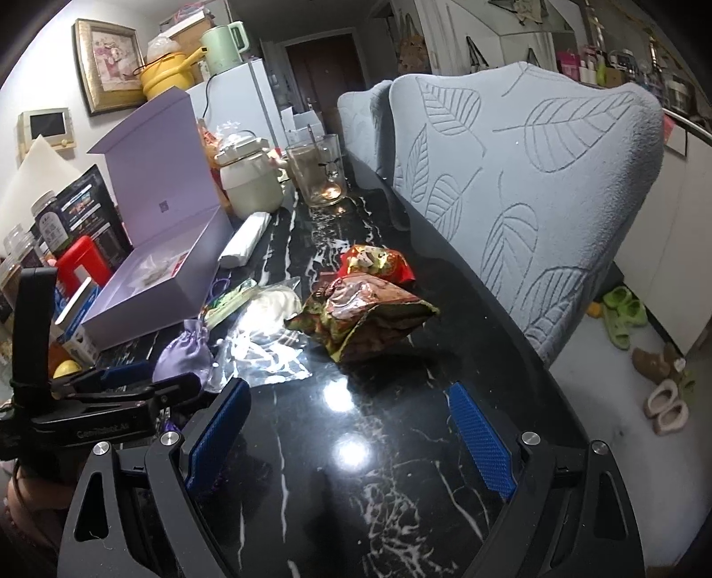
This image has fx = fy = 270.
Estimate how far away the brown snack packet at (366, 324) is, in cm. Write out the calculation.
Real size ~ 5.2 cm
Edges: (338, 278), (382, 351)
Size in the image = sqrt((382 - 338)**2 + (351 - 278)**2) = 85 px
Distance = focal length * real size / size in the image = 270 * 5.2 / 85 = 16.5 cm
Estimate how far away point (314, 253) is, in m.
0.316
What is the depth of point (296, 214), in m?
0.422
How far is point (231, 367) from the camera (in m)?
0.204
